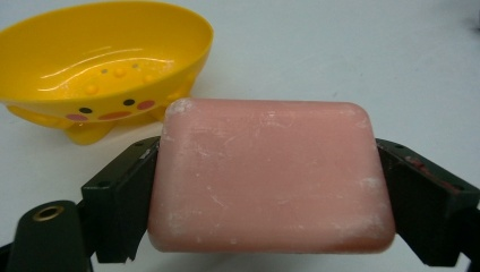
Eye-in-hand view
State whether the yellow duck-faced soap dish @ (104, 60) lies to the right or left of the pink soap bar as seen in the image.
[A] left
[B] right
[A] left
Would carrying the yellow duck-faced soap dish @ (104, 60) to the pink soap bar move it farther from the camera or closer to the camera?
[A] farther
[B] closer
[B] closer
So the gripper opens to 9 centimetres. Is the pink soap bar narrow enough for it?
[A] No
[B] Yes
[B] Yes
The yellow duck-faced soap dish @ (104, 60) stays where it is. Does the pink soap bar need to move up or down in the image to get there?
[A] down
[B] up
[B] up
